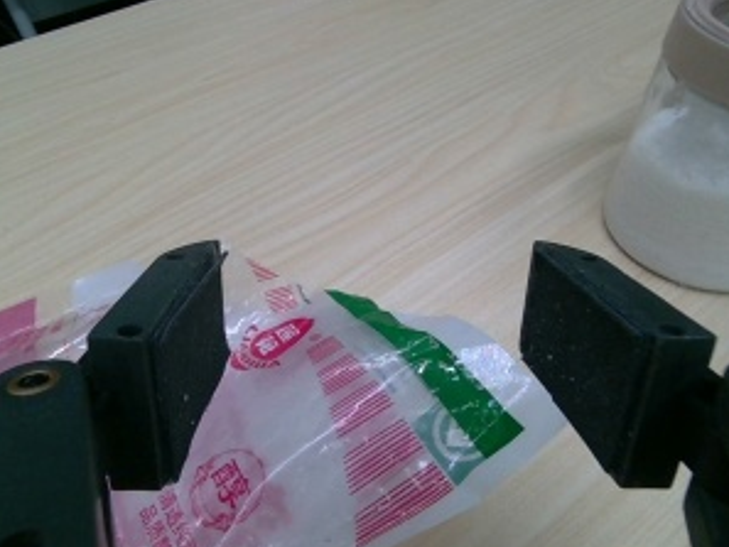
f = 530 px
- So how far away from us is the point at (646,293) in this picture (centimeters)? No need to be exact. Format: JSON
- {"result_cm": 9}
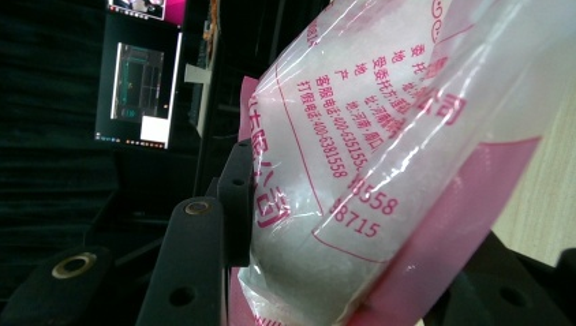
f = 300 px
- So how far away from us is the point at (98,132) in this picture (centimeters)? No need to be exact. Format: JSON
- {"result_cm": 153}
